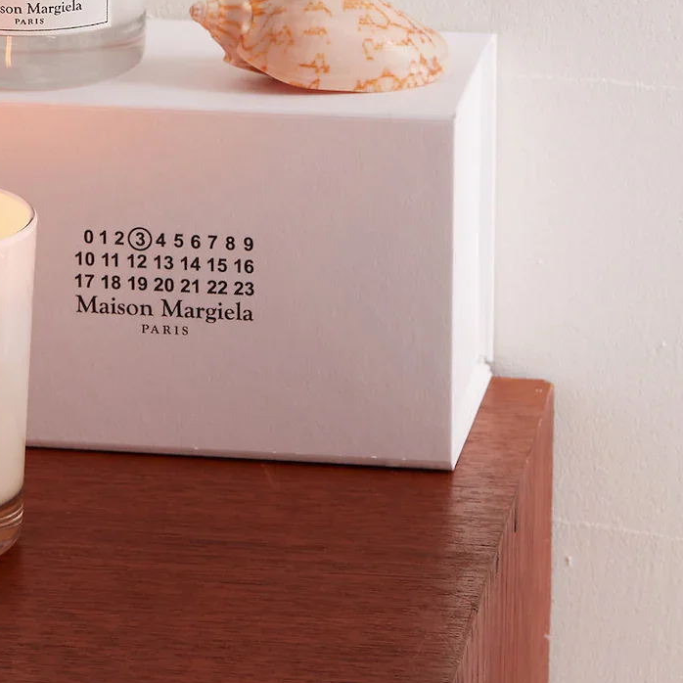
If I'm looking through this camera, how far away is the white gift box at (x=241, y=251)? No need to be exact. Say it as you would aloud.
Eight hundred thirty-two millimetres

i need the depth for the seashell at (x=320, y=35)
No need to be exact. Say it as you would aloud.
Eight hundred twenty-eight millimetres

